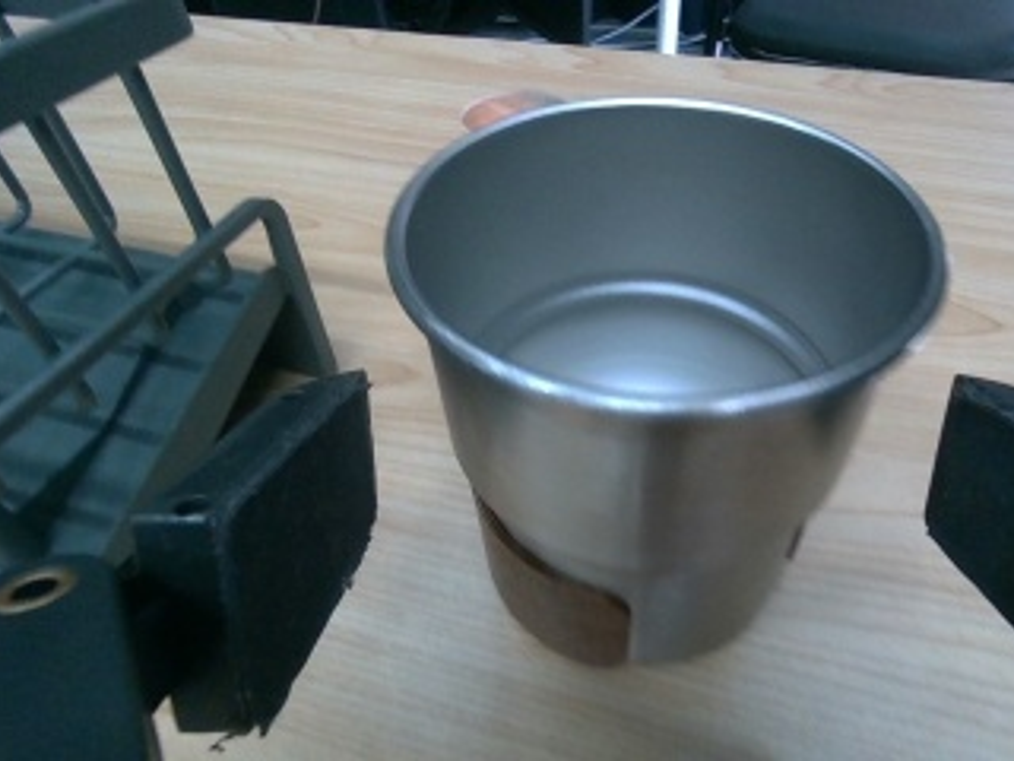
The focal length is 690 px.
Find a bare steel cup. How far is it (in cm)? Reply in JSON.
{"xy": [670, 261], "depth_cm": 14.7}
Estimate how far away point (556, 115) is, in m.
0.123
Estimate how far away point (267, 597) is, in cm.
6.8
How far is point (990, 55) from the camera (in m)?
0.779
